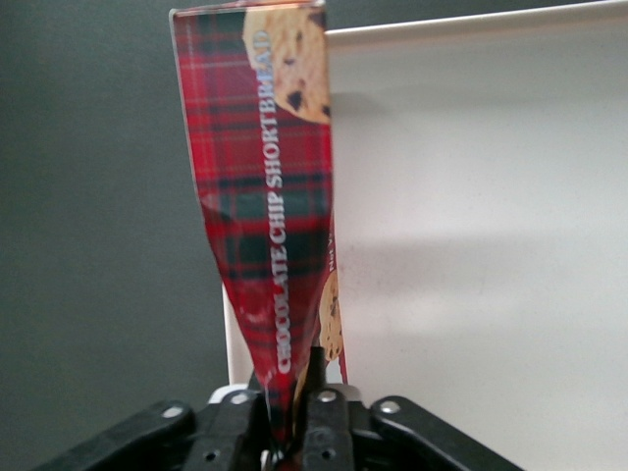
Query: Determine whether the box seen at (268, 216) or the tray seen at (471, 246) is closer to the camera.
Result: The box
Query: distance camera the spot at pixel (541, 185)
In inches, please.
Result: Approximately 8.3in
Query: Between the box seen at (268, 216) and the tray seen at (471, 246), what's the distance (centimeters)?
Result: Approximately 16.2cm
